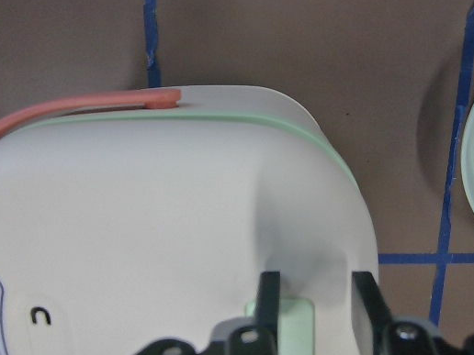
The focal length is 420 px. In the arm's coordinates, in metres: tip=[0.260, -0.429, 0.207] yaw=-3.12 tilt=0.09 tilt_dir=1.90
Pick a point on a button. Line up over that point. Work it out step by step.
Button: at (296, 314)
Where the gripper would land: (313, 286)
Error right in the picture ~ -0.007 m
Error up in the picture ~ -0.010 m
Picture right, in the arm's axes = (cos(yaw), sin(yaw)) = (cos(-3.12), sin(-3.12)) = (-1.000, -0.022)
Picture up, in the arm's axes = (-sin(yaw), cos(yaw)) = (0.022, -1.000)
Move = error right * picture right + error up * picture up = -0.007 * (-1.000, -0.022) + (-0.010) * (0.022, -1.000) = (0.007, 0.010) m
New position = tip + move = (0.260, -0.429) + (0.007, 0.010) = (0.267, -0.419) m
Length of the move = sqrt(0.007**2 + 0.010**2) = 0.012 m
Lined up to begin with (within 0.02 m)? 0.012 < 0.02, so yes
